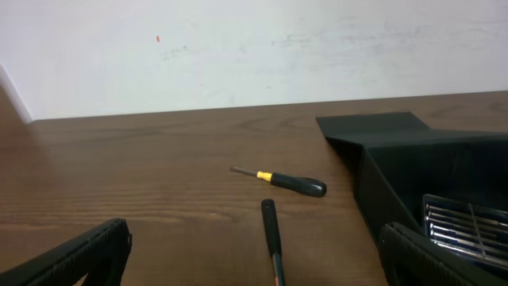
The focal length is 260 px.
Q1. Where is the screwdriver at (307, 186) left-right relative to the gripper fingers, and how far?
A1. right 2.7 inches

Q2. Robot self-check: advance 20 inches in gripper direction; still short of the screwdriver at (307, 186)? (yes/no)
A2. no

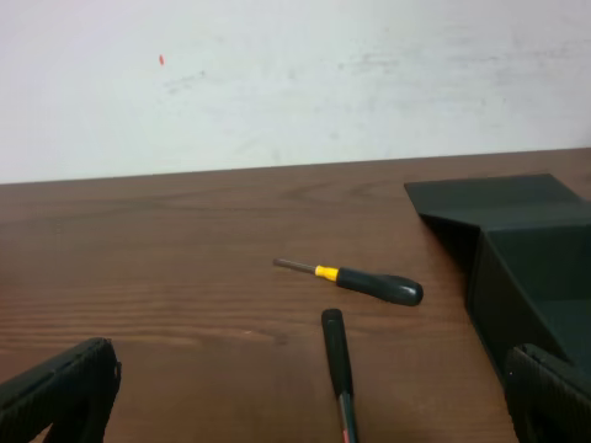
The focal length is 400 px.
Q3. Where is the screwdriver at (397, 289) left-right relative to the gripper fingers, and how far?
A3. right 2.8 inches

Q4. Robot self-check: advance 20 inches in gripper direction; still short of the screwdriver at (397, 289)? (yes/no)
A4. no

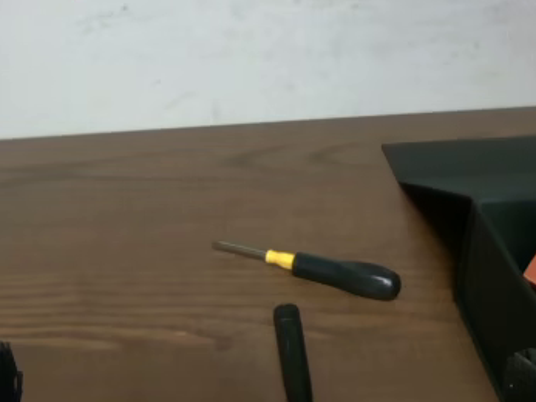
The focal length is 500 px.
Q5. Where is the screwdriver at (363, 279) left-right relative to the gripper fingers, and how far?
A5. right 2.7 inches

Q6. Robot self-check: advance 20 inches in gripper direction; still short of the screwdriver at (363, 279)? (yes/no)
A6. no

